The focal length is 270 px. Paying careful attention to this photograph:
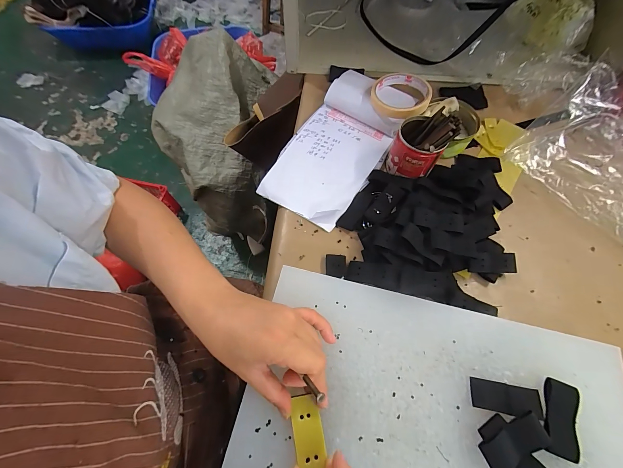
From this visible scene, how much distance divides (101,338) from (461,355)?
319mm

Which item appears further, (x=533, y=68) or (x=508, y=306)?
(x=533, y=68)

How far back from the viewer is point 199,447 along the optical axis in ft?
0.905

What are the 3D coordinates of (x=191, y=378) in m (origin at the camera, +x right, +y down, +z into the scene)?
(-0.133, 0.160, 0.298)

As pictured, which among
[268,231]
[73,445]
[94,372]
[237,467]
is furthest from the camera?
[268,231]

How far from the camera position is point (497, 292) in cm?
33.4

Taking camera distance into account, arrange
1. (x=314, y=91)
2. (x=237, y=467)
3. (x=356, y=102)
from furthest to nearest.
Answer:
(x=314, y=91)
(x=356, y=102)
(x=237, y=467)

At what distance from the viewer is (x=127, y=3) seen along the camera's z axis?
180.3cm

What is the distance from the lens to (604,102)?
1.359 ft

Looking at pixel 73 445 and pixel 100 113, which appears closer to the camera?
pixel 73 445

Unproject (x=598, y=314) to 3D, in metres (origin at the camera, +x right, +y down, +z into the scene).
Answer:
(0.349, 0.098, 0.328)

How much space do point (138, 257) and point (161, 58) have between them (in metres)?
1.656

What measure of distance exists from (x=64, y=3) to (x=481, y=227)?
261.5 cm

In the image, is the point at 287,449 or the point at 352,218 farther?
the point at 352,218

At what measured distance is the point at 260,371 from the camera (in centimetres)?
22.6

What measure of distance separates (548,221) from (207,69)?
3.125 ft

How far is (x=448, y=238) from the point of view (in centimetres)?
32.2

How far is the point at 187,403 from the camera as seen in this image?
0.282 m

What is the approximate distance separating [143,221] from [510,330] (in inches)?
15.91

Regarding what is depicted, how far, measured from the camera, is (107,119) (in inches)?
59.64

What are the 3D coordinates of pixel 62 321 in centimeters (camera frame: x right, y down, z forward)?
(-17.1, 6.0, 18.5)

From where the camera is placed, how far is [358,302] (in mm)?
288

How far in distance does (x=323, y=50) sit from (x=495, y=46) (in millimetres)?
312
